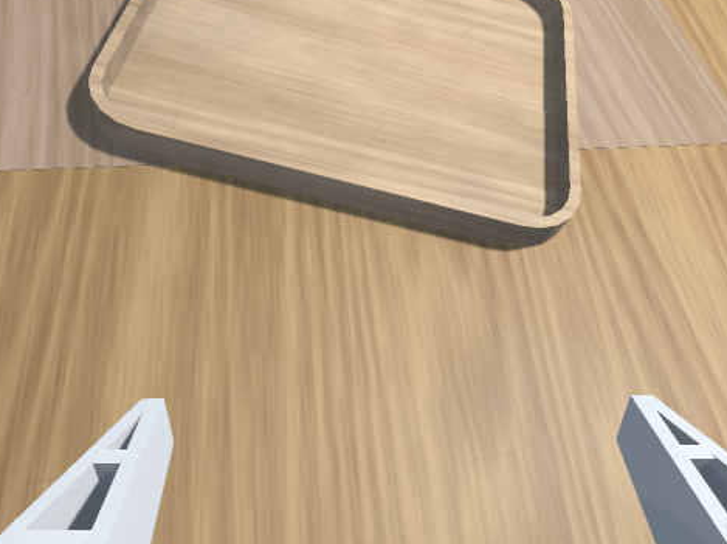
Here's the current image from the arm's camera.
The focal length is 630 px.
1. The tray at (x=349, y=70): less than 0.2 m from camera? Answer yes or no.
No
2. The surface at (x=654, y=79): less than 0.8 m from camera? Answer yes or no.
Yes
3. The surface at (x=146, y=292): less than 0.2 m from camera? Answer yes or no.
No
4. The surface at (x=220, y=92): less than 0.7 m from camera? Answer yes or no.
Yes
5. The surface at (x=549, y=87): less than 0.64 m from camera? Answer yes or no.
Yes
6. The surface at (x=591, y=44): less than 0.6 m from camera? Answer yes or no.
Yes
